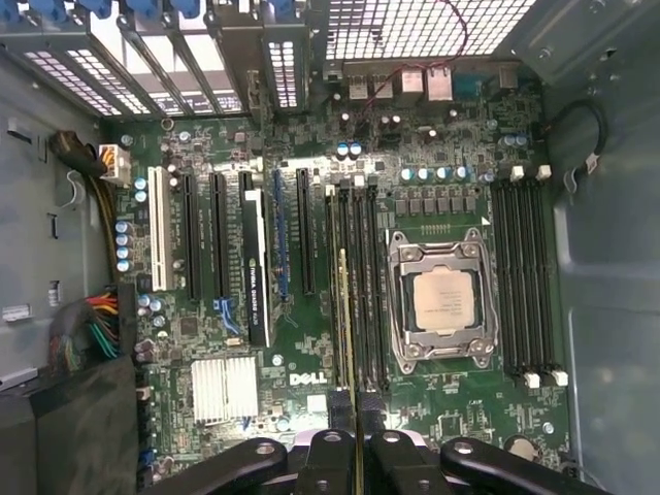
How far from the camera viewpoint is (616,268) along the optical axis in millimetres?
250

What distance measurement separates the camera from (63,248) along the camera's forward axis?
0.790ft

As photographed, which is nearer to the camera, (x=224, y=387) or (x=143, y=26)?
(x=143, y=26)

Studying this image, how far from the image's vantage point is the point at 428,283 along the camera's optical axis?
29.2 cm

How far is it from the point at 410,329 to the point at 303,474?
21.0 centimetres

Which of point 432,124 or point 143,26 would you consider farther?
point 432,124

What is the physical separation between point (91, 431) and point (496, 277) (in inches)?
10.84

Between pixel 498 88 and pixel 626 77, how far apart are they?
0.077m

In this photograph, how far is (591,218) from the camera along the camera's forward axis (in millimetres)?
272

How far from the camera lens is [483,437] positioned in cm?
29.6

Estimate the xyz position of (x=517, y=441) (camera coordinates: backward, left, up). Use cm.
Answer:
(-29.3, -13.7, -13.7)

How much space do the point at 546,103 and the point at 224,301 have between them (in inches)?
10.91

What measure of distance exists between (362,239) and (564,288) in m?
0.154

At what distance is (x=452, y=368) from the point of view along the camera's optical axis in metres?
0.298

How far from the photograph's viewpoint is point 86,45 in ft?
0.651

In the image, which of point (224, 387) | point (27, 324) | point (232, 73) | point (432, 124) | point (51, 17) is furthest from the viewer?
point (432, 124)

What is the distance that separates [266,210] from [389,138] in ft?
0.398

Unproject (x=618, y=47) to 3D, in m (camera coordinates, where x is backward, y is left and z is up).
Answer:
(-0.217, -0.156, 0.111)

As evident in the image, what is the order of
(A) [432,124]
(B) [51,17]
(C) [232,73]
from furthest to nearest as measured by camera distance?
1. (A) [432,124]
2. (C) [232,73]
3. (B) [51,17]

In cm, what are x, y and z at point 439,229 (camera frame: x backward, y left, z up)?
(-30.1, -8.2, 1.8)

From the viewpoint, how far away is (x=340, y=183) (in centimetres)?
28.1

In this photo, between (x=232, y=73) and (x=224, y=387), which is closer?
(x=232, y=73)

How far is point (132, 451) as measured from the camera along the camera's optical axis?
10.00 inches
